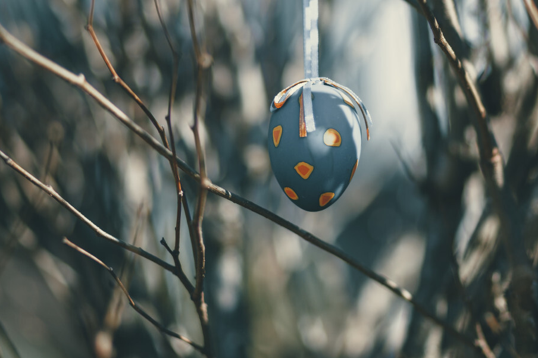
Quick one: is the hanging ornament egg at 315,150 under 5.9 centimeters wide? yes
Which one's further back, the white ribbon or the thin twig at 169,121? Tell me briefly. Looks like the white ribbon.
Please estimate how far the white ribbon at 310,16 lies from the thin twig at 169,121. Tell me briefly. Somewhere around 9.1 centimeters.
